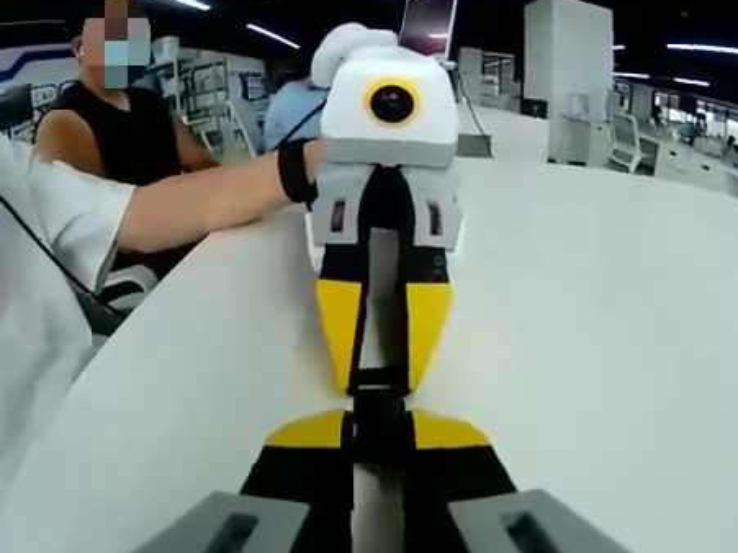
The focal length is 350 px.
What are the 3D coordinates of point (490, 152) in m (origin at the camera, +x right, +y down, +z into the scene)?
(0.730, -0.746, 1.910)

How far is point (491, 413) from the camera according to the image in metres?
0.137

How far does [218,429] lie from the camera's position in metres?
0.127

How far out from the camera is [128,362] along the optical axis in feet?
0.509

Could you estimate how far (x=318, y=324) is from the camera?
193 mm

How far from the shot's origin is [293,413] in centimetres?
13.8

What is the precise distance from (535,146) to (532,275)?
2017 mm

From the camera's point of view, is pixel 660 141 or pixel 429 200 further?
pixel 660 141

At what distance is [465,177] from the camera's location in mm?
475

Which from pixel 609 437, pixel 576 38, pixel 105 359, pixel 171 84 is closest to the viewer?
pixel 609 437

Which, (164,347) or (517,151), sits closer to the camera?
(164,347)

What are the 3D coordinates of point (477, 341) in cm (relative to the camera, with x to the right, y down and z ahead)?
(5.7, 3.5, 17.6)

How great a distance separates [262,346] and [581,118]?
4.617 m

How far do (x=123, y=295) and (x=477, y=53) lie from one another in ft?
20.122

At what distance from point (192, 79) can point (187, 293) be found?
6.223 m

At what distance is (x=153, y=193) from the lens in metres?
0.294

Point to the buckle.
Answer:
[377, 414]

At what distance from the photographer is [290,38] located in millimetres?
4699
